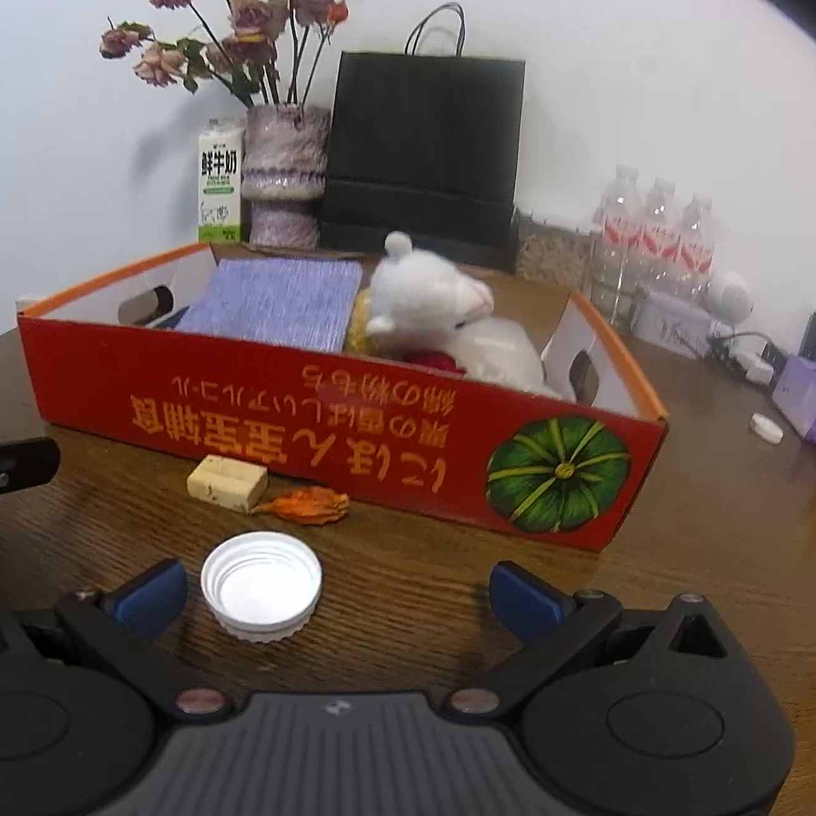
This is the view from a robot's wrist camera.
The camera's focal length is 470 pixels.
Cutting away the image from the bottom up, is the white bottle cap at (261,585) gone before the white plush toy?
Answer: Yes.
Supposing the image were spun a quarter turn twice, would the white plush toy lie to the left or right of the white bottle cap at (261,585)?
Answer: Left.
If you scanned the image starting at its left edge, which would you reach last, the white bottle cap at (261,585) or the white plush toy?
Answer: The white plush toy.
